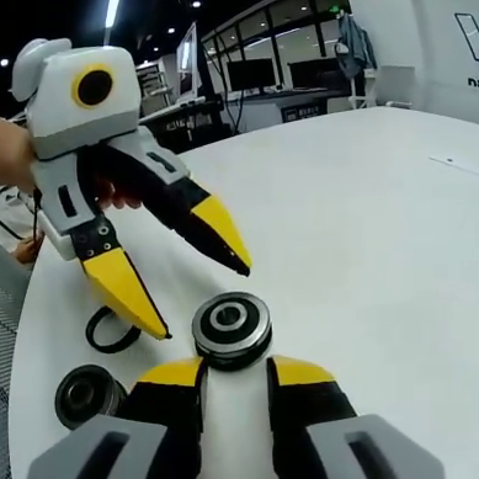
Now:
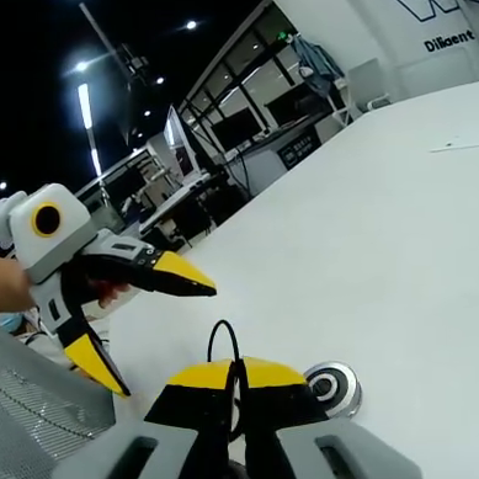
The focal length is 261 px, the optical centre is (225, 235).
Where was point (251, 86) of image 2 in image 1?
[283, 42]
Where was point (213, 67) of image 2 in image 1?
[254, 10]
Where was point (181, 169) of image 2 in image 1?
[180, 88]
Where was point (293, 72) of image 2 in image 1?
[329, 45]
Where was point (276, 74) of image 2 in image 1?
[312, 41]
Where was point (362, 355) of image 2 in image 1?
[290, 308]
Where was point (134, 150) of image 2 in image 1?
[145, 62]
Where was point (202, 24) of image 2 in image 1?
out of view
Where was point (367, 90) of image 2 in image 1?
[392, 90]
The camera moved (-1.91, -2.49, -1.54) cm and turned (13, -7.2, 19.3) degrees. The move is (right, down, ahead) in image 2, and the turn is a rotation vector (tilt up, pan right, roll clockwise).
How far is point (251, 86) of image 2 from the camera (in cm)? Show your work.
Same point in image 1: (283, 42)
Lens distortion: too large to triangulate
Depth by eye ~ 335.6 cm
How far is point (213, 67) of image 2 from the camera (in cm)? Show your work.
Same point in image 1: (254, 10)
Lens distortion: too large to triangulate
Depth by eye ~ 354.3 cm
